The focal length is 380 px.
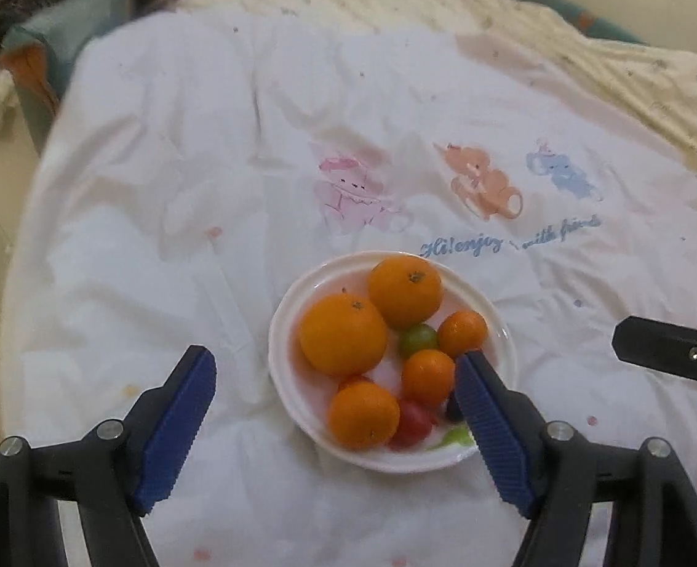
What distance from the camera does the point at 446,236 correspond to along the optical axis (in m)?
0.38

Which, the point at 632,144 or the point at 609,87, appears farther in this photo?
the point at 609,87

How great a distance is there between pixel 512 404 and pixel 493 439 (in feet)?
0.03

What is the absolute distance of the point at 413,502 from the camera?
9.09 inches

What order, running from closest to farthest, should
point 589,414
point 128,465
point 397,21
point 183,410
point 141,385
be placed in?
point 128,465
point 183,410
point 141,385
point 589,414
point 397,21

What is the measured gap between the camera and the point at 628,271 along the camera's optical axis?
1.214 feet

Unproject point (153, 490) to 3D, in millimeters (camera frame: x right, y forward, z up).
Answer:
(-42, 66, -47)

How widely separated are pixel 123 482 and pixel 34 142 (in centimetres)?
53.0

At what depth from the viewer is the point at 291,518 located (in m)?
0.21

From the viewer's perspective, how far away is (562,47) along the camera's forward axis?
0.77 m

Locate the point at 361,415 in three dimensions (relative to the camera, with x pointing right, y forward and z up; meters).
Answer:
(0.008, 0.221, -0.080)

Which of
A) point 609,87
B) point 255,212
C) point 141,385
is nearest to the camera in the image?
point 141,385

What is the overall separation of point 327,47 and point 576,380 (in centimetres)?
70.3

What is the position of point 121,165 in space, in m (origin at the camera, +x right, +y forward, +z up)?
(-0.242, 0.337, 0.122)

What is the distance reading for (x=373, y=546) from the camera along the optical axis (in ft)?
0.68

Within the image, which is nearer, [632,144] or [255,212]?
[255,212]

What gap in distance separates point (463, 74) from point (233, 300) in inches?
24.77

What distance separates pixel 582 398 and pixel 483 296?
0.14 m

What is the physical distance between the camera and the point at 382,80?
1.864ft

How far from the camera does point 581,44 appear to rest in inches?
29.88

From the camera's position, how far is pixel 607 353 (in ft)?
1.03

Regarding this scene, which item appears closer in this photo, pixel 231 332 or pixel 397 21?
pixel 231 332

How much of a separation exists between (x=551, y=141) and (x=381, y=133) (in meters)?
0.30
